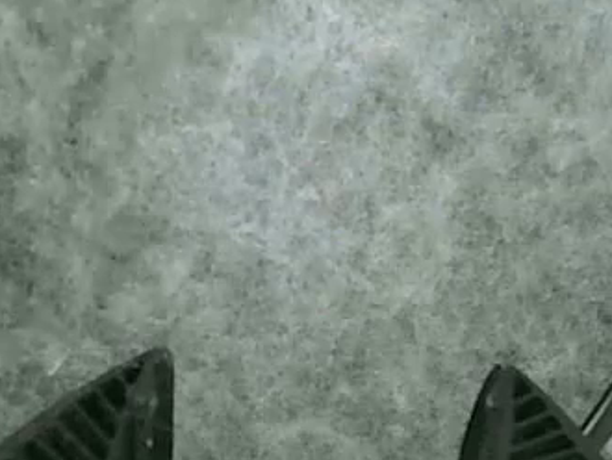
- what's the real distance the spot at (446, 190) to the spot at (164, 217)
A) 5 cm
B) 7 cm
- A
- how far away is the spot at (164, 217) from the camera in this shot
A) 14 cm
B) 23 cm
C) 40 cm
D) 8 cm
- A
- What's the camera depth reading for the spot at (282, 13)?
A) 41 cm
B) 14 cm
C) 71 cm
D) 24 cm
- B
